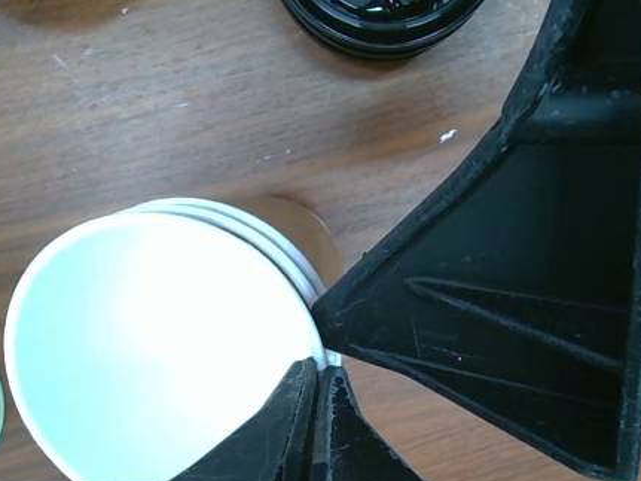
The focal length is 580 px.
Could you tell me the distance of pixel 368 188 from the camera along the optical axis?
0.272 meters

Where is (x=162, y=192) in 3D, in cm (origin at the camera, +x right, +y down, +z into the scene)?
(-7.2, -2.1, 27.1)

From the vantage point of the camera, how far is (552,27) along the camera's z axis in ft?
0.246

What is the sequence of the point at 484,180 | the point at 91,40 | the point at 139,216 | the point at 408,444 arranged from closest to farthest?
the point at 484,180 < the point at 139,216 < the point at 91,40 < the point at 408,444

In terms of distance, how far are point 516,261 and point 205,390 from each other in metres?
0.104

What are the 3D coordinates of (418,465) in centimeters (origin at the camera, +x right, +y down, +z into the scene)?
(5.2, 11.9, 29.8)

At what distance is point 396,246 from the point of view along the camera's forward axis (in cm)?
11.6

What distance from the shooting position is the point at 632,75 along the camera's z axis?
7.7 cm

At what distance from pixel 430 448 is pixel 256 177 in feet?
0.542

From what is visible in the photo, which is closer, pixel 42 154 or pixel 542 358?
pixel 542 358

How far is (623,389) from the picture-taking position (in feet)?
0.272

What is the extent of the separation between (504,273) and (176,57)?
0.663 feet

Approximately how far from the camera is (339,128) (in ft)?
0.878

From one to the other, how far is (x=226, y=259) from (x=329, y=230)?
0.413 ft

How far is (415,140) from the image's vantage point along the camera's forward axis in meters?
0.269

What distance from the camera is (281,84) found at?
0.865 ft

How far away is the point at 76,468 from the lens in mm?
161

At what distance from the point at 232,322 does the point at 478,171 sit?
9.2 centimetres

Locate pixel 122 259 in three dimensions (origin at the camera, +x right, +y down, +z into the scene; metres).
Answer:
(-0.052, 0.005, 0.156)

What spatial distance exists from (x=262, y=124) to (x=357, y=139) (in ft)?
0.143

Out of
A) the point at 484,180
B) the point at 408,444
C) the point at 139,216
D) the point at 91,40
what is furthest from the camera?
the point at 408,444

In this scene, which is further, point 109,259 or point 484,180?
point 109,259

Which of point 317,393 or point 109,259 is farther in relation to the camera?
point 109,259
